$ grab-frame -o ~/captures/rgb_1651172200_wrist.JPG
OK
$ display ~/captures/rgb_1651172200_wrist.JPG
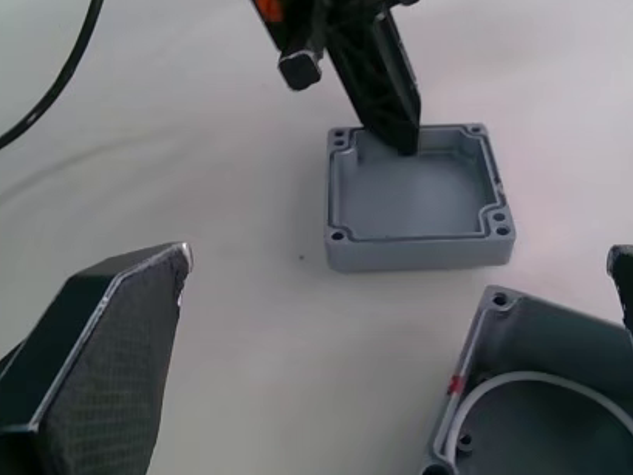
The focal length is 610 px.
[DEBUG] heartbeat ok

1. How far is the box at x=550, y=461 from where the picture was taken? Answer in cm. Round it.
19
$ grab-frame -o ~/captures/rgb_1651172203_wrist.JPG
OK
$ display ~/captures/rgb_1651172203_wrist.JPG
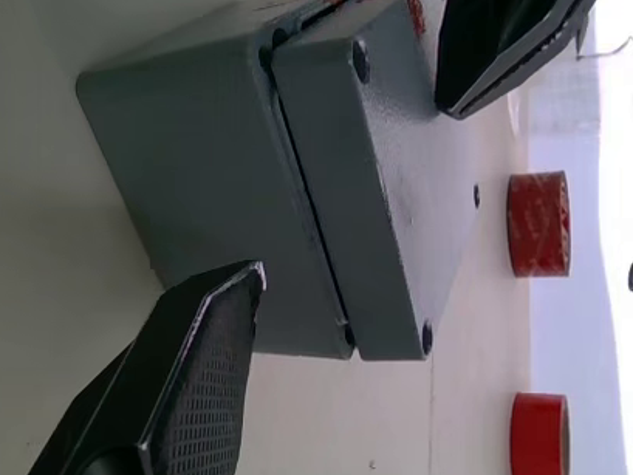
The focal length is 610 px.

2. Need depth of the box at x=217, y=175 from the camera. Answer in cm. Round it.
11
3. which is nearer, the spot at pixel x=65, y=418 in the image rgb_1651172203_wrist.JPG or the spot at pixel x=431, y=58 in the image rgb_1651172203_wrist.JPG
spot at pixel x=65, y=418 in the image rgb_1651172203_wrist.JPG
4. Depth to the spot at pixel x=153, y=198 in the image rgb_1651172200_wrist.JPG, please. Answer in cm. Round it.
28
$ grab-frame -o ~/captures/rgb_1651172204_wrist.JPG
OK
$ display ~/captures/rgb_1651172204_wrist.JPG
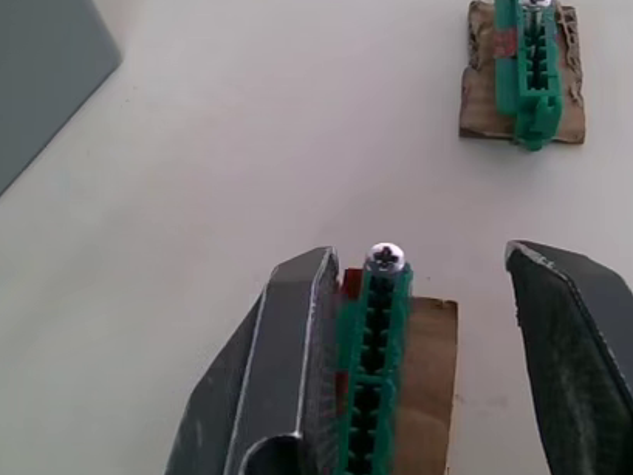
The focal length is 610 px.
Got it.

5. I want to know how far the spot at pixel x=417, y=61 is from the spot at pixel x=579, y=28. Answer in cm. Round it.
4
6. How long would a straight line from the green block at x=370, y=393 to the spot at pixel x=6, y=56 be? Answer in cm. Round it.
11
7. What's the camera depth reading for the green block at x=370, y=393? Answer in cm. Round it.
10
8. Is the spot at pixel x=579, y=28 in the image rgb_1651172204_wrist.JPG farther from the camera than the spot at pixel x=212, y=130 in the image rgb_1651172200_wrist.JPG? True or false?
False
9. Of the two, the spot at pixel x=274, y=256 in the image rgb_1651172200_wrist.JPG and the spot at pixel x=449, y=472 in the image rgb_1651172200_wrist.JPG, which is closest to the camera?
spot at pixel x=449, y=472 in the image rgb_1651172200_wrist.JPG
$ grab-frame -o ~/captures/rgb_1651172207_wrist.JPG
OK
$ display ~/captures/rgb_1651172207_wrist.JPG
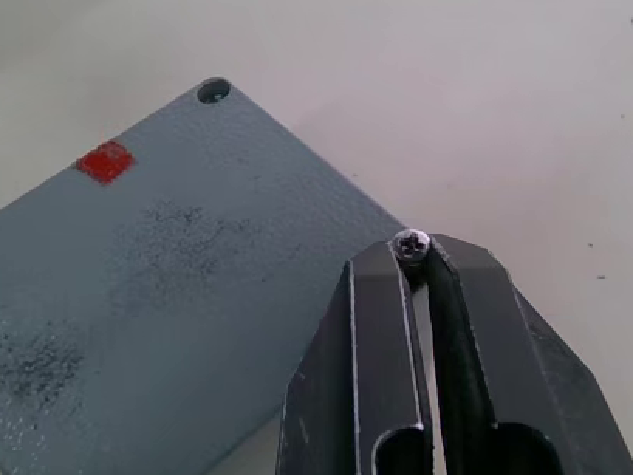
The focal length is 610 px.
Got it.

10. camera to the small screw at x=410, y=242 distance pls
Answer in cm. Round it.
10
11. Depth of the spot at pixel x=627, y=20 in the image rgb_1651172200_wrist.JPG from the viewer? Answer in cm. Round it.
33
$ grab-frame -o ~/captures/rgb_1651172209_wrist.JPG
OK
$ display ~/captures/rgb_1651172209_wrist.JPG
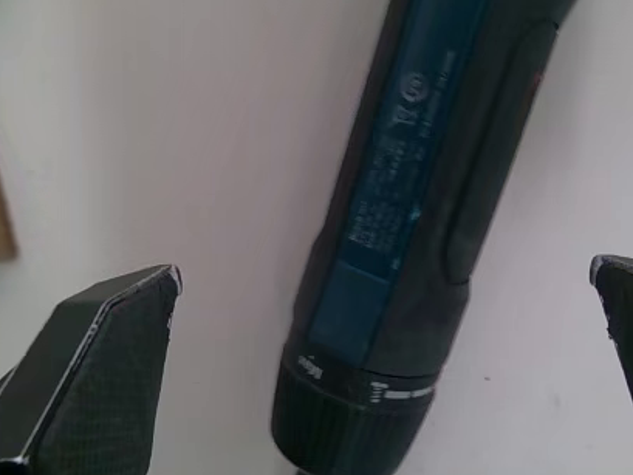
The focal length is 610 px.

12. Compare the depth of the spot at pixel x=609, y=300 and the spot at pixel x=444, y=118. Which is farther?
spot at pixel x=444, y=118
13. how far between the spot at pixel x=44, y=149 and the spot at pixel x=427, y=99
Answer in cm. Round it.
11
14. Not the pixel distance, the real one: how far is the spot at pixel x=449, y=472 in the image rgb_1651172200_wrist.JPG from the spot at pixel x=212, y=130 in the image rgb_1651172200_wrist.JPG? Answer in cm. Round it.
20
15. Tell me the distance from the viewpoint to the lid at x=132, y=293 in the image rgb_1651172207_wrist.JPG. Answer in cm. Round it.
12
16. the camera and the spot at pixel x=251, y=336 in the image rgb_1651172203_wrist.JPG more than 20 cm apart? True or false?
False
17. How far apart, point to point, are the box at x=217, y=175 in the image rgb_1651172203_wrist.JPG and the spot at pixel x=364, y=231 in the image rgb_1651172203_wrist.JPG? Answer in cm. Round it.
3
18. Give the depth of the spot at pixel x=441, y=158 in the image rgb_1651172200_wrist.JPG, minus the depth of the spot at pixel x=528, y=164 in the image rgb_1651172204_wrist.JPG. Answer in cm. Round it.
13
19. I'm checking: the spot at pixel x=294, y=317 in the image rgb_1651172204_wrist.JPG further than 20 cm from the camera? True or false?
False
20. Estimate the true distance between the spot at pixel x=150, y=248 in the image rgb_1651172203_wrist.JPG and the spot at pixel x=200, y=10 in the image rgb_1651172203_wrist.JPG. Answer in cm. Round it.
6
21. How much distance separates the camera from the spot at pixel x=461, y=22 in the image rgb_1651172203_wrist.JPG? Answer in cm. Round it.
13
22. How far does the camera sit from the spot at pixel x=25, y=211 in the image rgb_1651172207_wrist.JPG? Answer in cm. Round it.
13
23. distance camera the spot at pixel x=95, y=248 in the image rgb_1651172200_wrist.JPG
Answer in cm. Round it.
26
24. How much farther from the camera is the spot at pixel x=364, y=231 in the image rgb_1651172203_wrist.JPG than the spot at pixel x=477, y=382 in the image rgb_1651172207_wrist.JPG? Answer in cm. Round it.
5
